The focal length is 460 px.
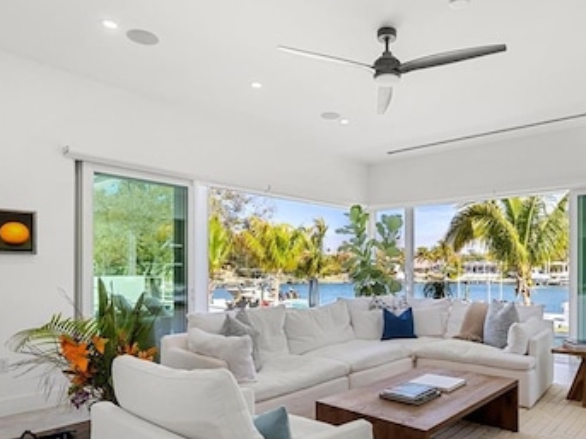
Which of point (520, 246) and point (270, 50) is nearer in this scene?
point (270, 50)

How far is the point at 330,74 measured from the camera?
14.4 ft

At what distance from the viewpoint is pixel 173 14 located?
3587 mm

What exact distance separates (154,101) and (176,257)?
1688 millimetres

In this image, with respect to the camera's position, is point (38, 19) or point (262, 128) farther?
point (262, 128)

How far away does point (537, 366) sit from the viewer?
3880 mm

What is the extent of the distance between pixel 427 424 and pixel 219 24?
10.2ft

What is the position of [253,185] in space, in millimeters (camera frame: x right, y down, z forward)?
(-453, -415, 6147)

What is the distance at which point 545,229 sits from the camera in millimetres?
6983

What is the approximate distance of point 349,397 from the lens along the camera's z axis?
297 cm

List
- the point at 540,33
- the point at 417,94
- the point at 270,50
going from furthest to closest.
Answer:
the point at 417,94
the point at 270,50
the point at 540,33

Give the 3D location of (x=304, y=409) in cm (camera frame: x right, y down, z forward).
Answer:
(11, 148, 351)

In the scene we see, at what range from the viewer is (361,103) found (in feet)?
16.7

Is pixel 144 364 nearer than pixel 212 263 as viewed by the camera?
Yes

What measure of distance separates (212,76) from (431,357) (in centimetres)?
344

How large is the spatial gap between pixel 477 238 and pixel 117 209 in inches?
213

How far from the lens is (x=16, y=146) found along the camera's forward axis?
4.45 m

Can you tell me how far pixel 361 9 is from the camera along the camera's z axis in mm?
3266

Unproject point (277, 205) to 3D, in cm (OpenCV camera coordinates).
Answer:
(-18, -18, 722)

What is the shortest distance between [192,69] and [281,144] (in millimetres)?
2168

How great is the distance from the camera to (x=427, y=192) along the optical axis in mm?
6989

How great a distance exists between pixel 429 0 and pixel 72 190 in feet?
11.7

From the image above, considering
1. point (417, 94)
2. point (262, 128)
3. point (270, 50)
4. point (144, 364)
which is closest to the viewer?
point (144, 364)
